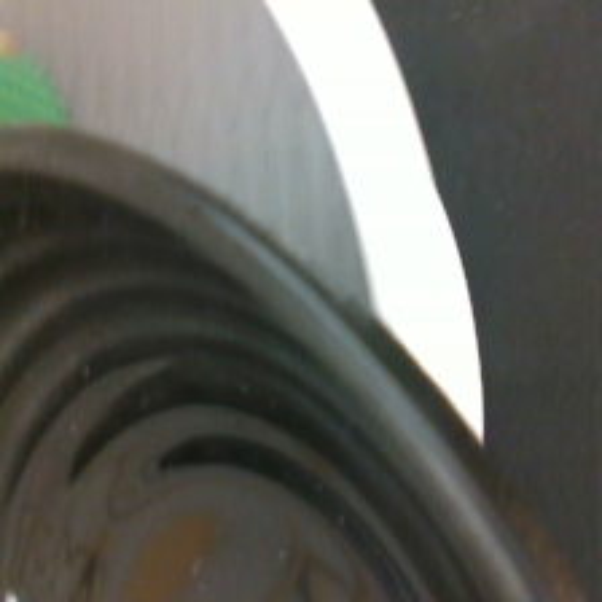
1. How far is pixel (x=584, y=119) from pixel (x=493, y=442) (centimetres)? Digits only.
11.7
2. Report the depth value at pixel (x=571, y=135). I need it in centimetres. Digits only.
33.5
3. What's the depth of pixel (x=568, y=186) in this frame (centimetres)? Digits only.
33.5
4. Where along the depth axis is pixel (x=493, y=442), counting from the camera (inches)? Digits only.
13.3
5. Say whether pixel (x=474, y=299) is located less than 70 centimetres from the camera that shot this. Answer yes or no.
Yes.
